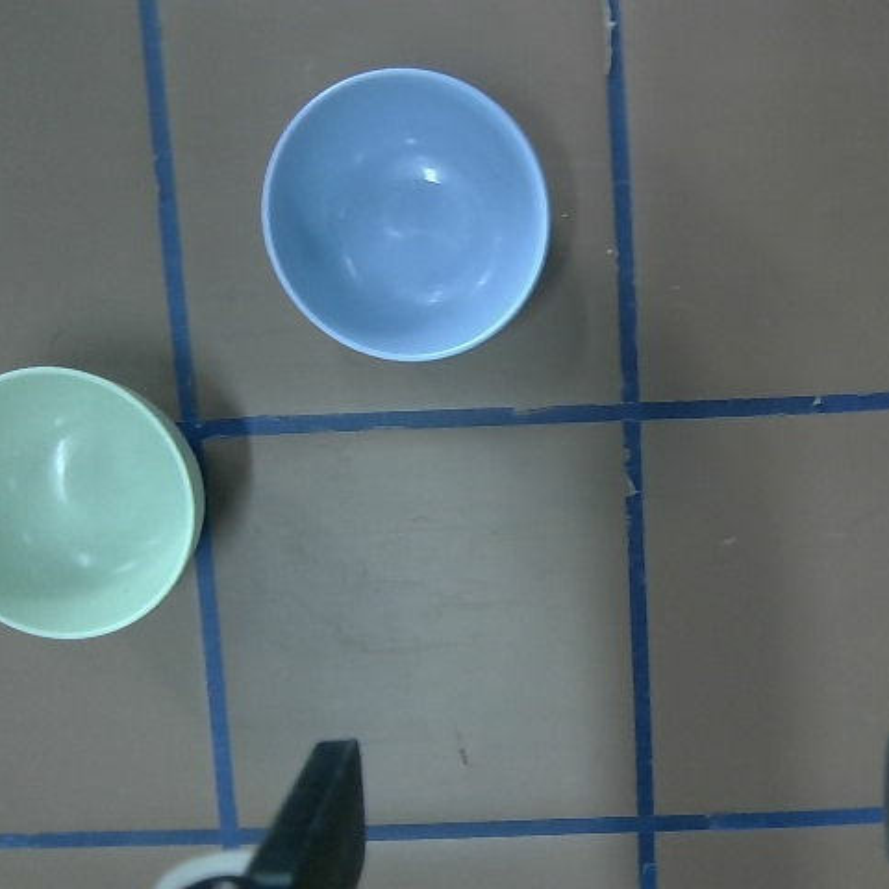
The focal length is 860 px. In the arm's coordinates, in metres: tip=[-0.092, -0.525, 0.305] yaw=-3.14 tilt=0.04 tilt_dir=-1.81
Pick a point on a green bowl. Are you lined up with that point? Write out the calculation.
Green bowl: at (78, 495)
Where the gripper would land: (573, 507)
Gap right in the image ≈ -0.269 m
Gap up in the image ≈ 0.012 m
Image right, in the arm's axes = (cos(yaw), sin(yaw)) = (cos(-3.14), sin(-3.14)) = (-1.000, -0.002)
Image up, in the arm's axes = (-sin(yaw), cos(yaw)) = (0.002, -1.000)
Move = gap right * image right + gap up * image up = -0.269 * (-1.000, -0.002) + 0.012 * (0.002, -1.000) = (0.269, -0.011) m
New position = tip + move = (-0.092, -0.525) + (0.269, -0.011) = (0.177, -0.536) m
Length of the move = sqrt(0.269^2 + (-0.011)^2) = 0.269 m
Lined up (within 0.02 m)? 0.269 >= 0.02, so no
